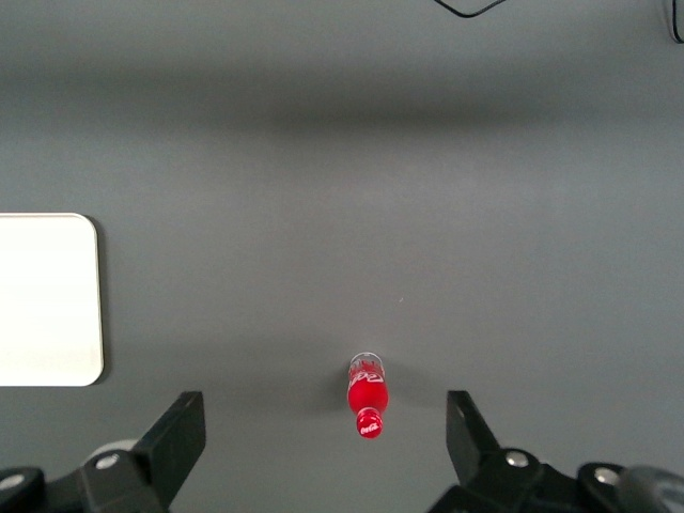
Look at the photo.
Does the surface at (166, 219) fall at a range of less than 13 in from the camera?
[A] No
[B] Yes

A

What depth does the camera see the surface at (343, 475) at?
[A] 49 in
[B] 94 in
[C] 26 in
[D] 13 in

C

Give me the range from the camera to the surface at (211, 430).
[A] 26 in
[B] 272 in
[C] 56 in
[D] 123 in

A

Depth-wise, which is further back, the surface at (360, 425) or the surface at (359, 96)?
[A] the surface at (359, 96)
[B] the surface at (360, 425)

A

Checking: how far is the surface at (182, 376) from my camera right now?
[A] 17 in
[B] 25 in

B

